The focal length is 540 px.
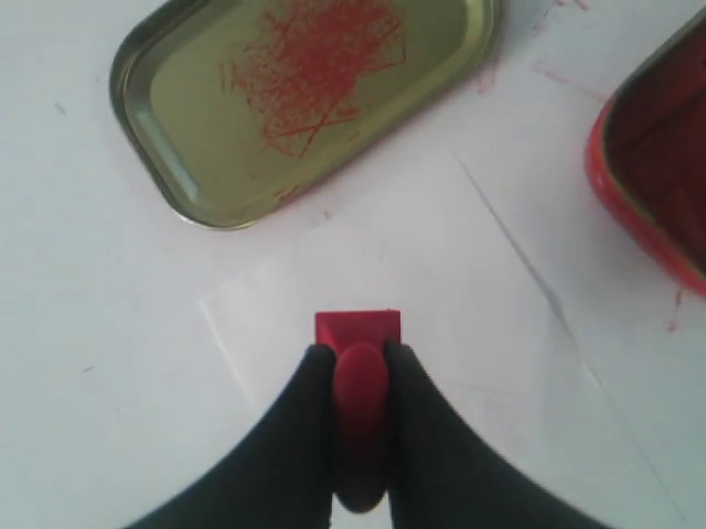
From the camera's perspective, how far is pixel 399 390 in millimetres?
94

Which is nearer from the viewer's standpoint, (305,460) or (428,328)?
(305,460)

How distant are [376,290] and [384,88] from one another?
0.072m

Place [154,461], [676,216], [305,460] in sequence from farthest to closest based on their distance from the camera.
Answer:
[154,461], [676,216], [305,460]

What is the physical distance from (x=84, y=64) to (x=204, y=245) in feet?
0.281

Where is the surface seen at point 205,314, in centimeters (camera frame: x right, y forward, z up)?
(-5.2, 19.4, -2.7)

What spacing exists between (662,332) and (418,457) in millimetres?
134

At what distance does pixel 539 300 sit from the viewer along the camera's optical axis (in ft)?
0.592

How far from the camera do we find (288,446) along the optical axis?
7.8cm

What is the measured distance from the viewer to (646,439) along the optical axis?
172mm

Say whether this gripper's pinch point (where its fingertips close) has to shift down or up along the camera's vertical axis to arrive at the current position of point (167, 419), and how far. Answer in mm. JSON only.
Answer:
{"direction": "down", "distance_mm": 31}

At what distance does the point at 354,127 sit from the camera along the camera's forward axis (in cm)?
19.3

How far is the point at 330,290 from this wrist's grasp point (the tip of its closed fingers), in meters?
0.072

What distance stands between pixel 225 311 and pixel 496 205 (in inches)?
4.00

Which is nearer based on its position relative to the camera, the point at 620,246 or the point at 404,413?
the point at 404,413

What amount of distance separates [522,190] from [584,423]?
7.8cm

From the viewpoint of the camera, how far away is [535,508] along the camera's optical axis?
63mm

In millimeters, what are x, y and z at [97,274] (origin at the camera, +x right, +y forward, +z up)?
(-93, 200, -13)

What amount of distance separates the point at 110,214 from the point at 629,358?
0.186 m

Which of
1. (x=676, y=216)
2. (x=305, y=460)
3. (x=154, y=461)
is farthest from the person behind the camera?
(x=154, y=461)

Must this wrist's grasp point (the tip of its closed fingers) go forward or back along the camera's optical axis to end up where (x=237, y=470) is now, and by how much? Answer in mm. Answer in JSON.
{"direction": "back", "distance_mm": 48}

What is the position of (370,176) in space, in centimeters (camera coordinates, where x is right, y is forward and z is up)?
(0.7, 19.2, 2.2)

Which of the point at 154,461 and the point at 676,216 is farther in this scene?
the point at 154,461

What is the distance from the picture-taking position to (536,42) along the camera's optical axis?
0.188 m

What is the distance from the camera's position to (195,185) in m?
0.197

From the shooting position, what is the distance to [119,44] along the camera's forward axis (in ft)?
0.685

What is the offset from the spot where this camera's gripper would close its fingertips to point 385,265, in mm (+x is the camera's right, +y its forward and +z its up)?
(10, 68, 23)
